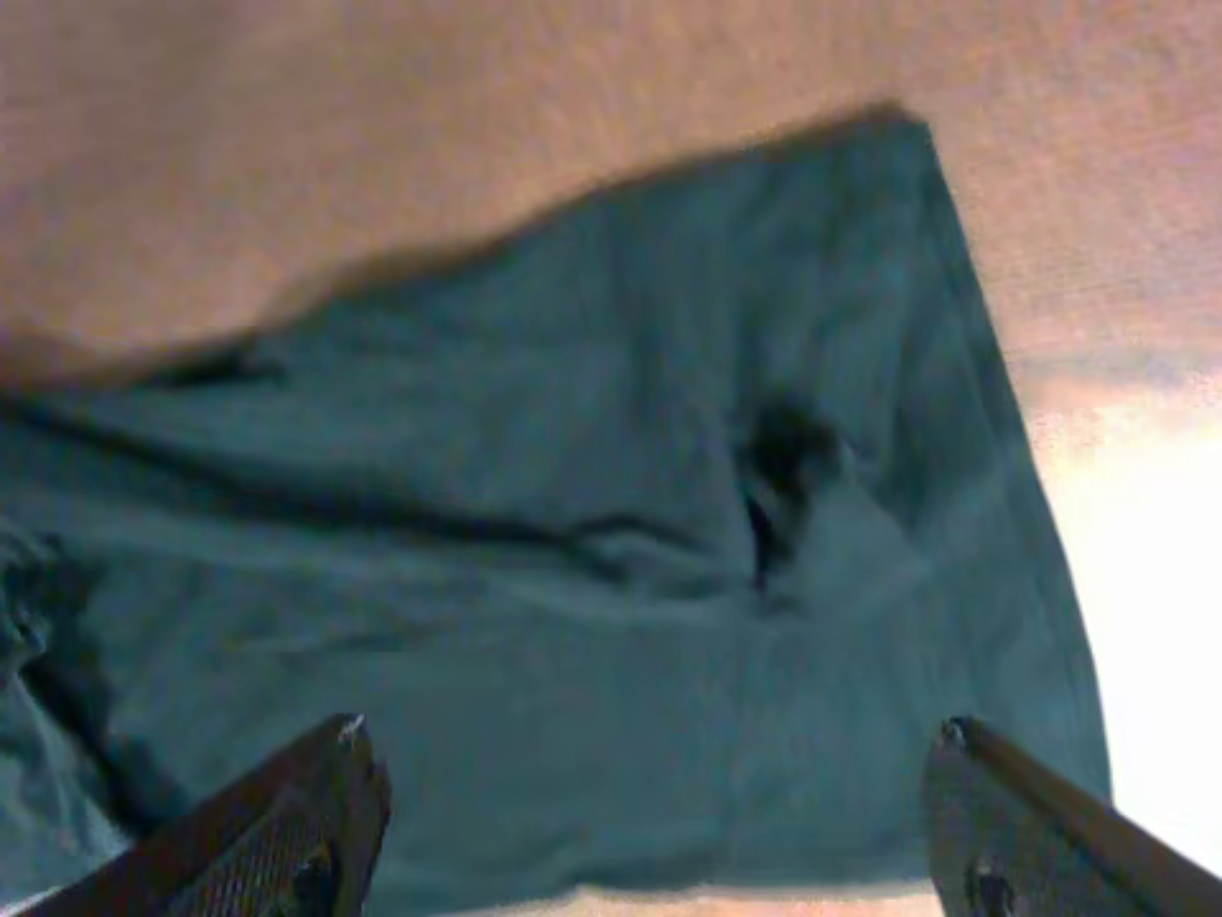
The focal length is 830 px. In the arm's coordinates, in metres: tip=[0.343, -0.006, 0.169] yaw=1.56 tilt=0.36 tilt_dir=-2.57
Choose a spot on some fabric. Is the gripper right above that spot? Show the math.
Fabric: pixel (591, 510)
Going straight down, the gripper lands at: (763, 497)
Error right in the image ~ -0.057 m
Error up in the image ~ -0.007 m
Image right, in the arm's axes = (cos(yaw), sin(yaw)) = (cos(1.56), sin(1.56)) = (0.011, 1.000)
Image up, in the arm's axes = (-sin(yaw), cos(yaw)) = (-1.000, 0.011)
Move = error right * image right + error up * image up = -0.057 * (0.011, 1.000) + (-0.007) * (-1.000, 0.011) = (0.006, -0.057) m
Goal = tip + move = (0.343, -0.006) + (0.006, -0.057) = (0.349, -0.063) m
Distance to move = sqrt(0.006**2 + (-0.057)**2) = 0.057 m
Lined up (within 0.02 m)? 0.057 >= 0.02, so no
